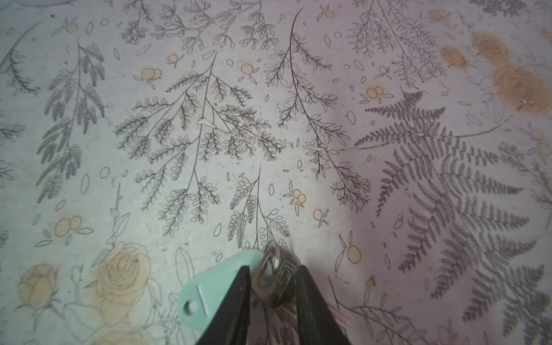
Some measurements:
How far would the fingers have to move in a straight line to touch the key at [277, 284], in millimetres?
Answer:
5
